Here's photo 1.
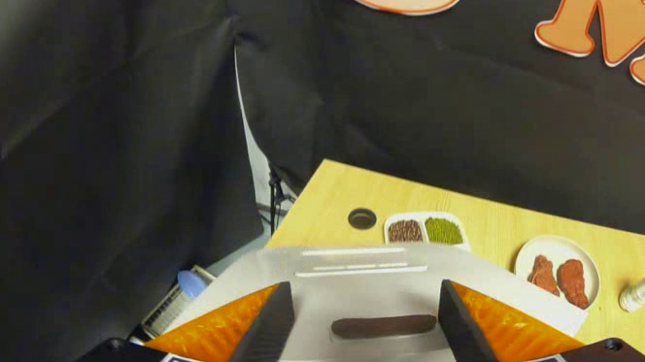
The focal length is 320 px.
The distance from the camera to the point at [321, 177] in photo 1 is 701 millimeters.
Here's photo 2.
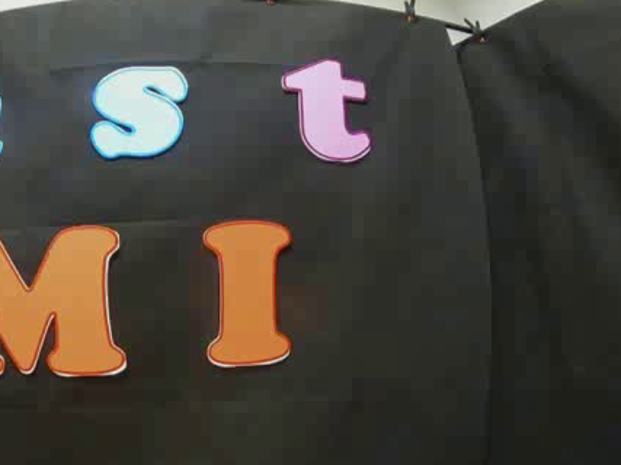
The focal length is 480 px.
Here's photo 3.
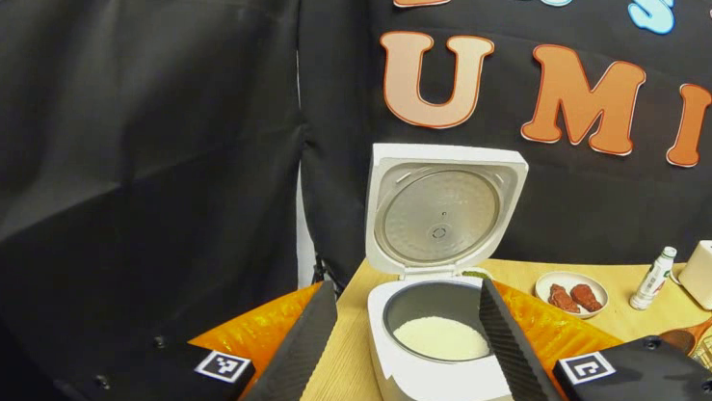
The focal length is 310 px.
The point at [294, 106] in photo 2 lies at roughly 956 millimeters from the camera.
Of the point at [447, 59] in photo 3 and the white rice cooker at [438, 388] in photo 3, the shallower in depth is the white rice cooker at [438, 388] in photo 3.
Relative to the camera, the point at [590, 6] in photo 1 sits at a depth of 293 millimeters.
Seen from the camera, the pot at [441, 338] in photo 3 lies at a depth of 491 millimeters.
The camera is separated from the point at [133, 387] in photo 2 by 770 millimeters.
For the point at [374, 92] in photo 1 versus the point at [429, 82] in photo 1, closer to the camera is the point at [429, 82] in photo 1.
